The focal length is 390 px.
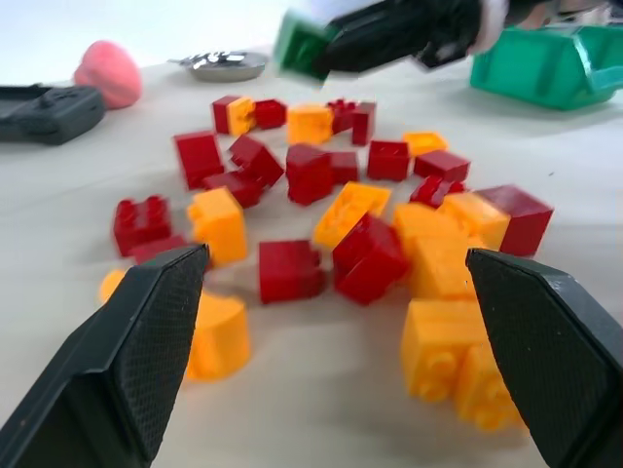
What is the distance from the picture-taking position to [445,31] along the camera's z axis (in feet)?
0.752

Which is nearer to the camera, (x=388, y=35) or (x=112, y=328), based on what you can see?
(x=112, y=328)

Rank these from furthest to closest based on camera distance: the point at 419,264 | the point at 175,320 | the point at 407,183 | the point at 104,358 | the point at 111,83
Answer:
1. the point at 111,83
2. the point at 407,183
3. the point at 419,264
4. the point at 175,320
5. the point at 104,358

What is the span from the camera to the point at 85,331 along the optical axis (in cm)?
6.1

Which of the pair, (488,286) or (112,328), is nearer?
(112,328)

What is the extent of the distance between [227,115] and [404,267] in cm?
29.0

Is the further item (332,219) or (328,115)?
(328,115)

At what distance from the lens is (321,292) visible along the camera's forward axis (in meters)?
0.211

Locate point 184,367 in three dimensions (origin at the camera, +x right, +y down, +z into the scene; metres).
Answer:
(-0.028, 0.029, 0.084)

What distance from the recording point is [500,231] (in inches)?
8.59

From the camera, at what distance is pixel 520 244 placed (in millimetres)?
231

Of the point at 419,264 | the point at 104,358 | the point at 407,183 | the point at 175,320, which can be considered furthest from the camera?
the point at 407,183

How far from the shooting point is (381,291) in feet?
0.652

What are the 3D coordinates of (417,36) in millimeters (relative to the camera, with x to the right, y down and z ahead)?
(63, -119, 228)

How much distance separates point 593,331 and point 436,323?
86 mm

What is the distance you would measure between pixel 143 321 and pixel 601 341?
0.245 ft

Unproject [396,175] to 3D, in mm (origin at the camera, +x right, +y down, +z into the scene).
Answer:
(70, -49, 316)

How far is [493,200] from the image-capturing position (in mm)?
231

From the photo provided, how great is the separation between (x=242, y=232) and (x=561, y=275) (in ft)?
0.577

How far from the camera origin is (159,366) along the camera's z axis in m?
0.070

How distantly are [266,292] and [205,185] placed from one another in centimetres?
12.0

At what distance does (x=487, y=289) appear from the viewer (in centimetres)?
9.4

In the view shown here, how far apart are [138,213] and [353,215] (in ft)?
0.439
